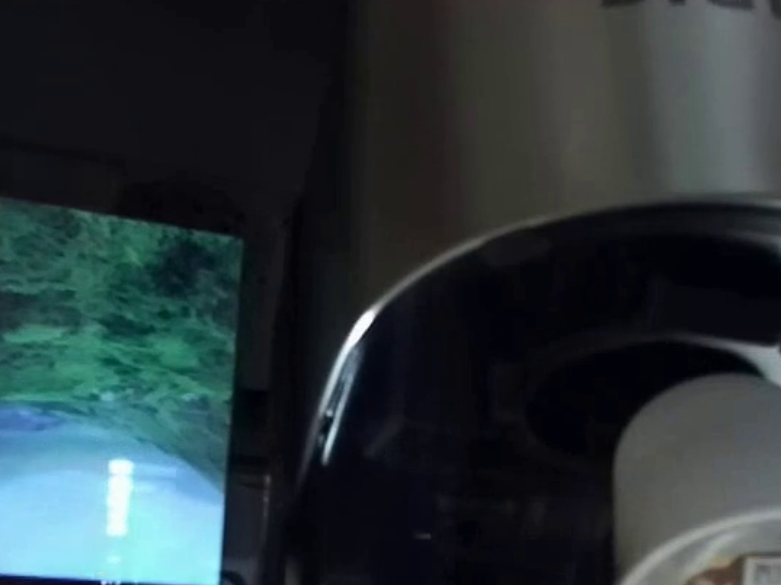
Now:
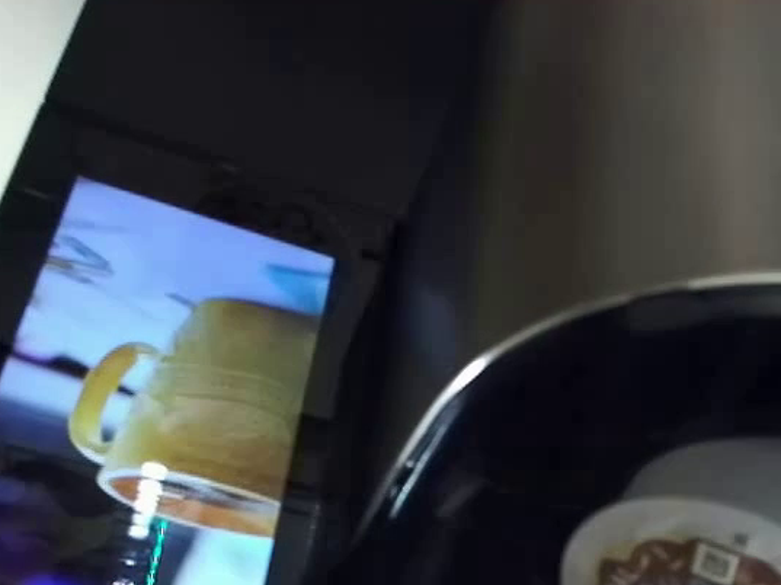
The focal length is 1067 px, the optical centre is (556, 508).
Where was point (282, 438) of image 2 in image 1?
[222, 416]
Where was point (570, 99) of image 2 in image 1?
[420, 69]
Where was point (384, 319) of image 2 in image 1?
[299, 288]
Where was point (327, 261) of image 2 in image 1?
[238, 241]
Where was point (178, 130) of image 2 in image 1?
[81, 138]
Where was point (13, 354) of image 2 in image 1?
out of view
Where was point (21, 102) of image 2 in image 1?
out of view
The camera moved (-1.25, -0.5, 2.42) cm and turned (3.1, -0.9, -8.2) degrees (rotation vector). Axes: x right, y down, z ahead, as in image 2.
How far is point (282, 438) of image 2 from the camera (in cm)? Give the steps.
Match in image 1: (222, 416)
Lens distortion: small
Corrected for the turn = (222, 416) rotated by (-3.1, 0.9, 8.2) degrees = (254, 429)
Parallax in x = 254 − 282 = -28 px
Pixels from centre = 254 − 556 = -302 px
Depth = (focal length × move right − pixels from centre × move ahead) ÷ parallax = (1067 × (-1.25) − (-302) × 2.42) ÷ (-28) = (-1333.75 − (-730.84)) ÷ (-28) = -602.91 ÷ (-28) = 21.5 cm
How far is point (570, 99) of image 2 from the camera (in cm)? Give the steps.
Match in image 1: (420, 69)
Lens distortion: small
Corrected for the turn = (420, 69) rotated by (-3.1, 0.9, 8.2) degrees = (498, 122)
Parallax in x = 498 − 570 = -72 px
Pixels from centre = 498 − 556 = -58 px
Depth = (focal length × move right − pixels from centre × move ahead) ÷ parallax = (1067 × (-1.25) − (-58) × 2.42) ÷ (-72) = (-1333.75 − (-140.36)) ÷ (-72) = -1193.39 ÷ (-72) = 16.6 cm
